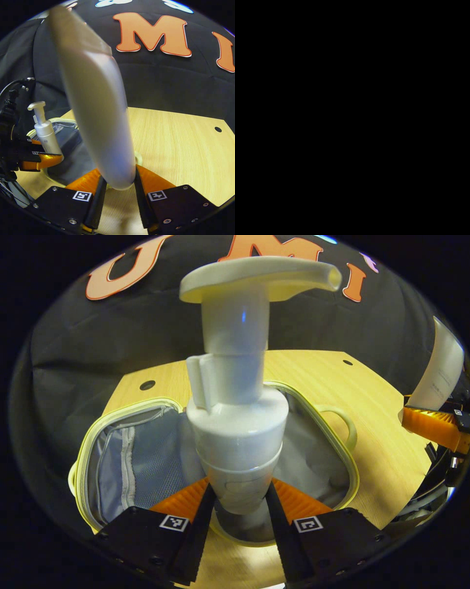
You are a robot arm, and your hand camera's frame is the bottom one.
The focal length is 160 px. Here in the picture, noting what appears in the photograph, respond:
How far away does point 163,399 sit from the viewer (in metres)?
0.289

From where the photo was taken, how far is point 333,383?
0.459m

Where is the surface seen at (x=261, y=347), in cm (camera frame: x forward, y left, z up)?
(6.2, -1.1, 3.1)

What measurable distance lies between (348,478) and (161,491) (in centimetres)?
28.2

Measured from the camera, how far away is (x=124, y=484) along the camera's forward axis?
18.5cm

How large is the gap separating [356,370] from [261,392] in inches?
29.56

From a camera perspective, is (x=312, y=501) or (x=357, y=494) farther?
(x=357, y=494)

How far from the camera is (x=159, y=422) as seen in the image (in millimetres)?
283

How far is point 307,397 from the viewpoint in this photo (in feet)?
1.325

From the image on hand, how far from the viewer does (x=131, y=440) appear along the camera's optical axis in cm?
25.6

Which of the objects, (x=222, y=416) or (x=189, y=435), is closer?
(x=222, y=416)

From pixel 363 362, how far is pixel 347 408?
1.799ft

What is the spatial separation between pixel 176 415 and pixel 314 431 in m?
0.254

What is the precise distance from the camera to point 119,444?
9.77 inches

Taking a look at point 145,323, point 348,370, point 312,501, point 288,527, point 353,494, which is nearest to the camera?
point 288,527

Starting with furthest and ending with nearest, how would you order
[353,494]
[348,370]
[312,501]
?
[348,370], [353,494], [312,501]

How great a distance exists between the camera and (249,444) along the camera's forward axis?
6.8 cm

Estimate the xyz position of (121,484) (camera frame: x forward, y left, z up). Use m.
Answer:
(0.184, 0.195, -0.137)

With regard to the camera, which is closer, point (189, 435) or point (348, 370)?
point (189, 435)

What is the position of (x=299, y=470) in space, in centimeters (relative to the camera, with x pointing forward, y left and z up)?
(22.7, -10.7, -10.9)

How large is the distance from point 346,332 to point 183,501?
87.7 centimetres

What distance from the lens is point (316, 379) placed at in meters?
0.476

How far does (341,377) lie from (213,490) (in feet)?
1.986
